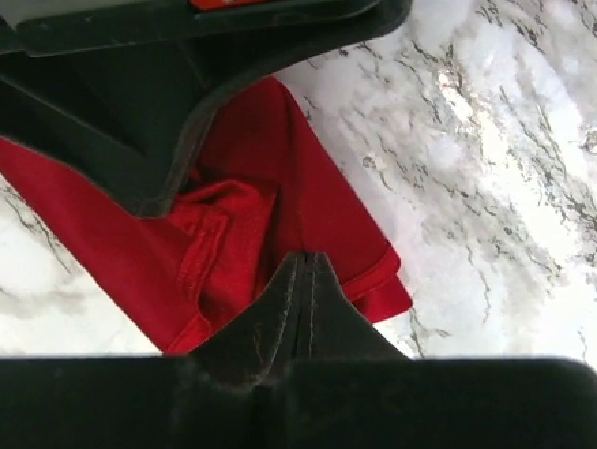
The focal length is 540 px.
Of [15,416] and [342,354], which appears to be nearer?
[15,416]

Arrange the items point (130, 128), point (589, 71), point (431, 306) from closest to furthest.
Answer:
point (130, 128) → point (589, 71) → point (431, 306)

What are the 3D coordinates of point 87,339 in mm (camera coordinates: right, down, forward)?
(-77, 42, 203)

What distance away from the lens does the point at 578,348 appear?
18.4 cm

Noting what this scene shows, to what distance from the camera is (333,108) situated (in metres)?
0.17

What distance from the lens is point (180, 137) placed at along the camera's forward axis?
115mm

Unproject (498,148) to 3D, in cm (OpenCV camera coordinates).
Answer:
(6.3, -2.4, 16.4)

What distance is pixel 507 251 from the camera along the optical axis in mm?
175

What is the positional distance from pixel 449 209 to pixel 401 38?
5.6 centimetres

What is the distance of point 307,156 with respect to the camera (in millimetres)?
163

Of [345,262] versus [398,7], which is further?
[345,262]

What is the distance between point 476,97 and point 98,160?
110 millimetres

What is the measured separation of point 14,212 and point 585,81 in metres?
0.19

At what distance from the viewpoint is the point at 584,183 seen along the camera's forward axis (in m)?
0.17

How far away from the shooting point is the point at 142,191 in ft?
0.48

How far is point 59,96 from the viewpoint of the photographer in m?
0.11

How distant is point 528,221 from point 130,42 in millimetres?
144

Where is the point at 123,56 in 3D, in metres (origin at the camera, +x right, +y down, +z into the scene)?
(-0.035, -0.033, 0.106)

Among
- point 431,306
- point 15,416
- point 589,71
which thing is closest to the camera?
point 15,416

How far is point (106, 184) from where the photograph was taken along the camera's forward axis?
0.482 feet

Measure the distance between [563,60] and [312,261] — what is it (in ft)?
0.32

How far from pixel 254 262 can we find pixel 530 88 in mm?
101

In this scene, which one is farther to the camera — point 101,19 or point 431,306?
point 431,306
